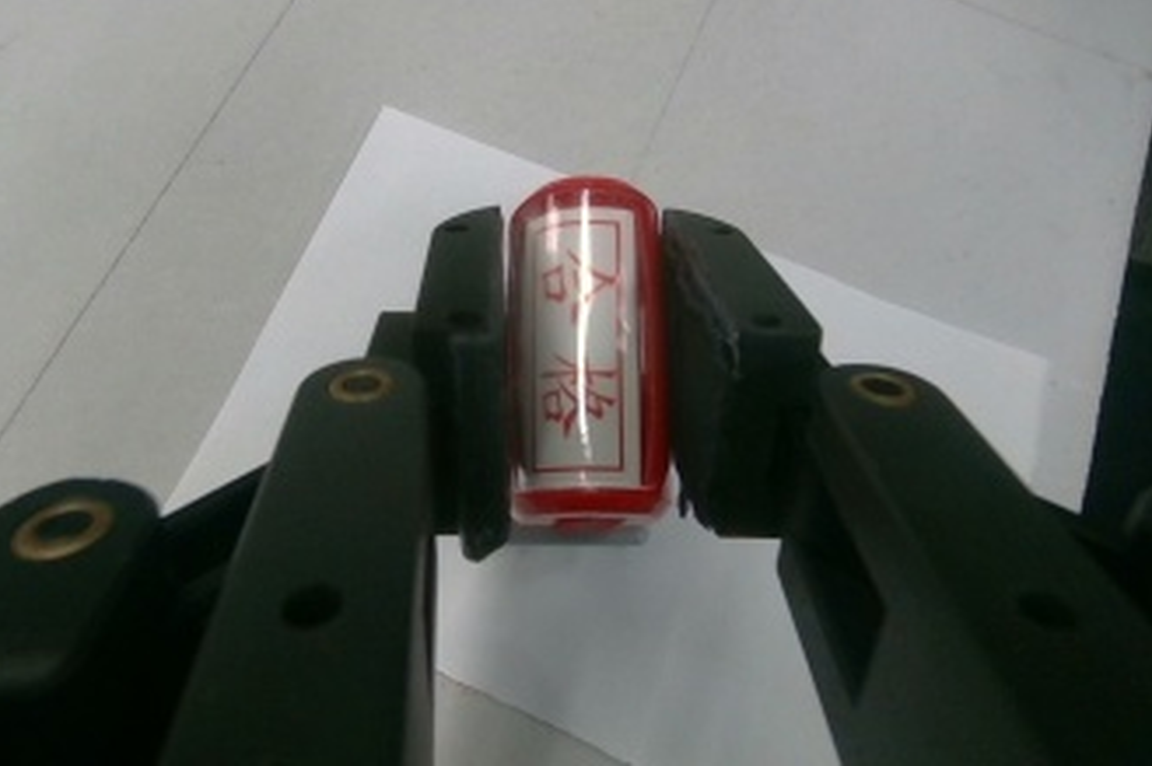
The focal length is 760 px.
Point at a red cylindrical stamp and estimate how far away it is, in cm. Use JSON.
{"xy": [583, 355], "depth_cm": 10.1}
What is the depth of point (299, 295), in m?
0.156
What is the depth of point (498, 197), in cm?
16.5
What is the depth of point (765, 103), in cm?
17.8
